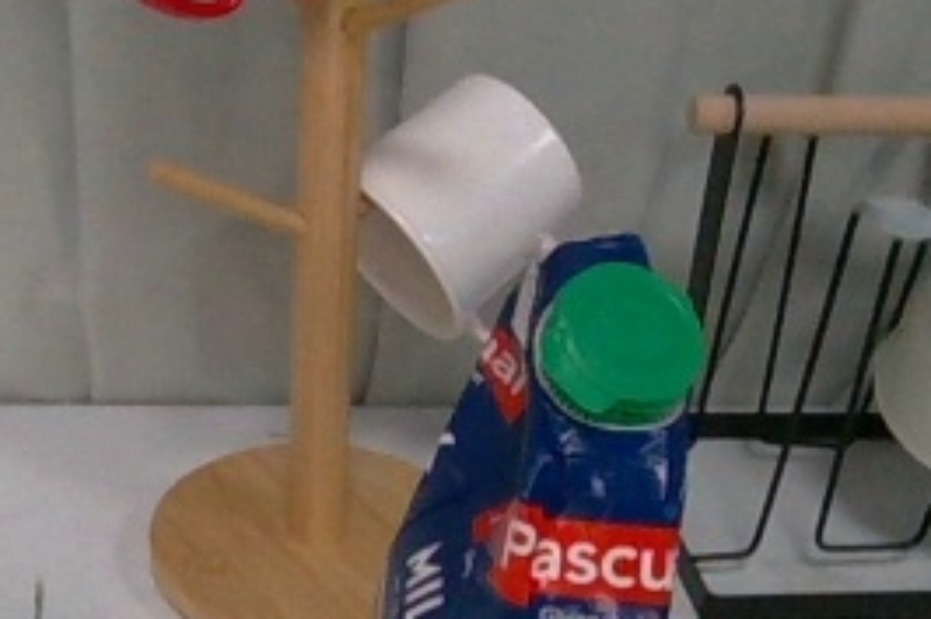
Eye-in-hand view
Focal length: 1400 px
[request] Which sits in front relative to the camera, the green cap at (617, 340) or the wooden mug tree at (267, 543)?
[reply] Pretty sure it's the green cap.
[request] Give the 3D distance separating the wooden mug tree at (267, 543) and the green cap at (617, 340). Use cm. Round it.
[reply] Estimated: 27 cm.
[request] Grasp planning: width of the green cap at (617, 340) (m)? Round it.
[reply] Something like 0.03 m.
